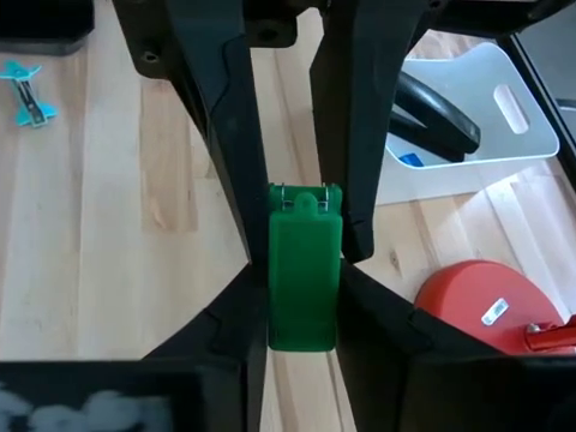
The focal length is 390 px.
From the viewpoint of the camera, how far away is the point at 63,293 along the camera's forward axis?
26.1cm

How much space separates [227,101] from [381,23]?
0.043 meters

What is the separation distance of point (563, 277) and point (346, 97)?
1.398 feet

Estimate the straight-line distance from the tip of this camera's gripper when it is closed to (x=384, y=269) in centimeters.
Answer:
25.7

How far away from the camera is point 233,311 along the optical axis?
0.075 meters

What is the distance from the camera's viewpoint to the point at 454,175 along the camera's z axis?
0.345 m

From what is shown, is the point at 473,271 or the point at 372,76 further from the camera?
the point at 473,271

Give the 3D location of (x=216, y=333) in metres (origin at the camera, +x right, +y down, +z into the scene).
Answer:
(-0.012, 0.020, 0.067)

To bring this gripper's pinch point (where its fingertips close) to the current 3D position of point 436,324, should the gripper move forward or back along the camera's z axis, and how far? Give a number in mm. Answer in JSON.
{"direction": "back", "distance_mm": 36}

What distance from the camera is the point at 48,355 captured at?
24.3 centimetres

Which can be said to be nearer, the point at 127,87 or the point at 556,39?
the point at 127,87

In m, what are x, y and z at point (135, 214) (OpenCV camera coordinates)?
(-0.120, -0.001, 0.300)

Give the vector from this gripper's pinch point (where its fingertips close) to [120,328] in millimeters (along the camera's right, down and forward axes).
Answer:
(-120, 59, 154)

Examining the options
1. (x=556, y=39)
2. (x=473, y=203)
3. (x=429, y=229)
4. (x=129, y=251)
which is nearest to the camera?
(x=129, y=251)

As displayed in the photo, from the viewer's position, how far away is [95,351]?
25.3 centimetres

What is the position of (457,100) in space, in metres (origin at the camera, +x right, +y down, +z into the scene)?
(0.184, -0.126, 0.434)

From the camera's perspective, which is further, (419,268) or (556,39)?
(556,39)

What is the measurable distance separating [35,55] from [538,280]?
1.710 feet

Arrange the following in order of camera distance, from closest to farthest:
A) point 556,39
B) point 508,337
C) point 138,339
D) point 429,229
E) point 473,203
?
point 138,339
point 508,337
point 429,229
point 473,203
point 556,39

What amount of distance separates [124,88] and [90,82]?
0.029m

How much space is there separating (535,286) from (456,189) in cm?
11.1

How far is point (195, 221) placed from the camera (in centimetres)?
31.3

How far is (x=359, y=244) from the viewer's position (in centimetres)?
10.1

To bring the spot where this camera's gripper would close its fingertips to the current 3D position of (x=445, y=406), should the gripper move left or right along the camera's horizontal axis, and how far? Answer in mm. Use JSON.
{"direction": "right", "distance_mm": 17}

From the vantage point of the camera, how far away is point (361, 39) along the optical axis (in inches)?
3.80

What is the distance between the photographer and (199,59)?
89 mm
